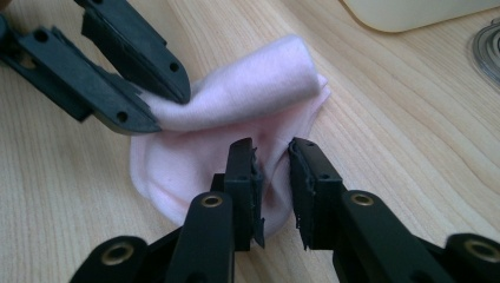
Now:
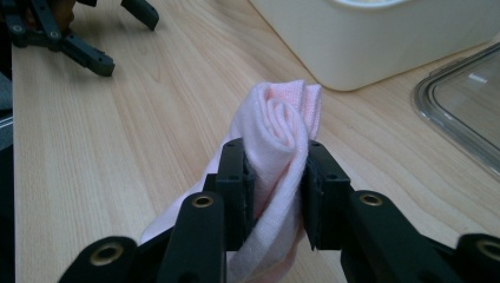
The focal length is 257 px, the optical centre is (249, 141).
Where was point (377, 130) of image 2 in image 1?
[428, 84]
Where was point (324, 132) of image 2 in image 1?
[363, 81]
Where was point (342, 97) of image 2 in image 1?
[384, 40]
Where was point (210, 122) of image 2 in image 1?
[216, 53]
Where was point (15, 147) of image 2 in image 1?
out of view
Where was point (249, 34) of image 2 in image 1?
out of view
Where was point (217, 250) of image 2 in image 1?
on the gripper
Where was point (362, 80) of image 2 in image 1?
[414, 20]
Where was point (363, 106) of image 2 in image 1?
[410, 54]
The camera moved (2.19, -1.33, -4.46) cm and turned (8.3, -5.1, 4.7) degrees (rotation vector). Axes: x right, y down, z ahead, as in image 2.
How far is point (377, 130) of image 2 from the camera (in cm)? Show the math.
Same point in image 1: (428, 84)
Lens distortion: small
With the camera's turn undone = (428, 84) rotated by (-8.3, 5.1, -4.7) degrees = (455, 104)
Shift in x = 455 − 377 = 78 px
Pixels from centre = 455 − 249 = 206 px
Depth = (focal length × move right − pixels from centre × move ahead) / shift = (257 × 2.19 − 206 × (-4.46)) / 78 = (562.83 − (-918.76)) / 78 = 1481.59 / 78 = 19.0 cm
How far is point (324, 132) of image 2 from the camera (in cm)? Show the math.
Same point in image 1: (363, 81)
Lens distortion: small
With the camera's turn undone = (363, 81) rotated by (-8.3, 5.1, -4.7) degrees = (384, 107)
Shift in x = 384 − 324 = 60 px
Pixels from centre = 384 − 249 = 135 px
Depth = (focal length × move right − pixels from centre × move ahead) / shift = (257 × 2.19 − 135 × (-4.46)) / 60 = (562.83 − (-602.1)) / 60 = 1164.93 / 60 = 19.4 cm
